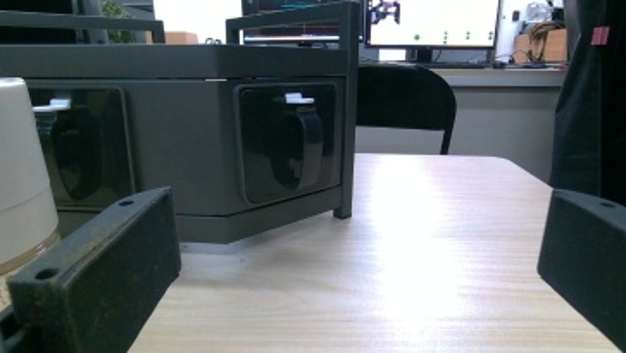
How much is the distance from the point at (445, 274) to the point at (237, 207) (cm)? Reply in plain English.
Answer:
The point at (445, 274) and the point at (237, 207) sit about 11.4 centimetres from each other.
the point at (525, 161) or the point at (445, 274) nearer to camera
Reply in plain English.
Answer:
Out of the point at (525, 161) and the point at (445, 274), closest to the camera is the point at (445, 274).
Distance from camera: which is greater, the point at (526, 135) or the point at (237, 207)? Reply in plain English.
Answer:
Of the point at (526, 135) and the point at (237, 207), the more distant from the viewpoint is the point at (526, 135).
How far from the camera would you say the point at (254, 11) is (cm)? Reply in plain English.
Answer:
The camera sees the point at (254, 11) at a depth of 186.5 centimetres.
